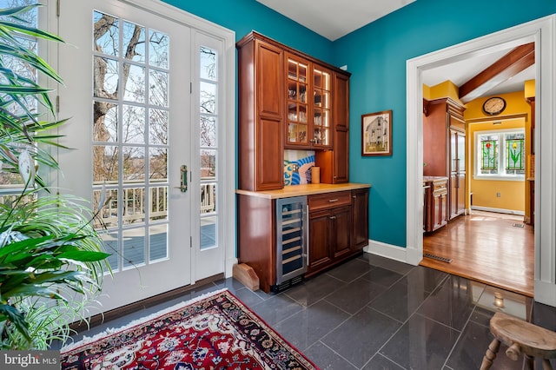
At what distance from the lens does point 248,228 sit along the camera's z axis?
2.56 metres

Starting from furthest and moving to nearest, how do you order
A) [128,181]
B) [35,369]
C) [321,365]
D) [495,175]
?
[495,175] → [128,181] → [321,365] → [35,369]

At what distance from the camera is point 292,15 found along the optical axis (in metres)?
3.10

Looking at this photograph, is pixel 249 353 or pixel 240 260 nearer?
pixel 249 353

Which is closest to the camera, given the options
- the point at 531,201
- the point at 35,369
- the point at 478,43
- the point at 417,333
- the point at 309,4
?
the point at 35,369

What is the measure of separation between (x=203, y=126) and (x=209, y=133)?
0.09 m

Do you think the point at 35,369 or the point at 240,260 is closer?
the point at 35,369

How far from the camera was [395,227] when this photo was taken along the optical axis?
10.2 ft

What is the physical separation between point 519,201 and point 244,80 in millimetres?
7239

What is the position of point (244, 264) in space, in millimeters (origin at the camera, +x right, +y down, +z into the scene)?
(-360, 856, 2613)

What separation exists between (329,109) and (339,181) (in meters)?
0.99

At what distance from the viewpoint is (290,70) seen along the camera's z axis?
2.84 metres

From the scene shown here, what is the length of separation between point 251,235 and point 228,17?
2.32m

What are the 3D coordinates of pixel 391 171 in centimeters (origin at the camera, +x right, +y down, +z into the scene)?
(147, -18, 316)

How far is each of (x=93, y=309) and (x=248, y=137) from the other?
1972 mm

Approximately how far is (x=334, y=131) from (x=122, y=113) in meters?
2.45

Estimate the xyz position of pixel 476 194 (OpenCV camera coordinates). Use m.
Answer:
(5.41, 0.27, 6.61)

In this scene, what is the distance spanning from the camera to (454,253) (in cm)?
328

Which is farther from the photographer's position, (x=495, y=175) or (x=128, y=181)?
(x=495, y=175)

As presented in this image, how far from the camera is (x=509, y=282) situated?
2432 millimetres

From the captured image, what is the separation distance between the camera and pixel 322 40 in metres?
3.66

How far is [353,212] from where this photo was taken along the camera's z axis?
309cm

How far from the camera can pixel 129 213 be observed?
2061mm
